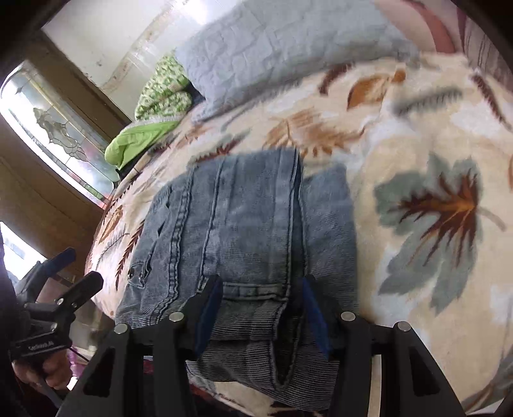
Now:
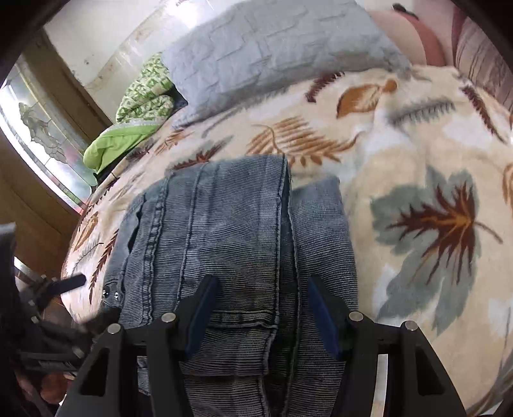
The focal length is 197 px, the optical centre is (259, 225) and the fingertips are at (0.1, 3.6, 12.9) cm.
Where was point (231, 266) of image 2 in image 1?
[248, 243]
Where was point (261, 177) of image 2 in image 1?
[276, 167]
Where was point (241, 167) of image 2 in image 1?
[259, 159]
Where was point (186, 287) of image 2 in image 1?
[207, 263]
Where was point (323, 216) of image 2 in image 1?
[328, 200]
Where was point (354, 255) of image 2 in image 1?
[356, 236]
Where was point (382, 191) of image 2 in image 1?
[385, 178]
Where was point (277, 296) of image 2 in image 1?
[288, 270]
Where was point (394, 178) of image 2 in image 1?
[397, 165]
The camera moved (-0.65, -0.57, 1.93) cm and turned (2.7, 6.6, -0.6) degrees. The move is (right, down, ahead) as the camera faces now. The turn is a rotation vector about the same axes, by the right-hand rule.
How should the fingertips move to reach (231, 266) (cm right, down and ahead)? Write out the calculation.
Match in image 1: (248, 243)
Lens distortion: too large to triangulate
Estimated depth ≈ 12.5 cm
Right of the camera = (x - centre x) × depth / focal length = (231 - 259) × 12.5 / 197 = -1.8 cm
Down from the camera = (y - centre y) × depth / focal length = (266 - 225) × 12.5 / 197 = 2.6 cm
From the fingertips = (right, down, depth) - fingertips = (-1.8, 2.6, 12.5) - (0.1, 3.6, 12.9) = (-1.9, -1.0, -0.4) cm
Between the fingers? maybe
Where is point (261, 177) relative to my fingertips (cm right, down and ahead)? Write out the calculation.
Match in image 1: (276, 167)
Lens distortion: small
Corrected for the turn = (276, 167) rotated by (-2.7, -6.6, 0.6) degrees = (254, 177)
Parallax in x = 254 - 261 = -7 px, too small to triangulate
Estimated depth ≈ 14.6 cm
Right of the camera ≈ 0.1 cm
Down from the camera ≈ -3.7 cm
From the fingertips = (right, down, depth) - fingertips = (0.1, -3.7, 14.6) - (0.1, 3.6, 12.9) = (0.0, -7.3, 1.7) cm
Between the fingers? no
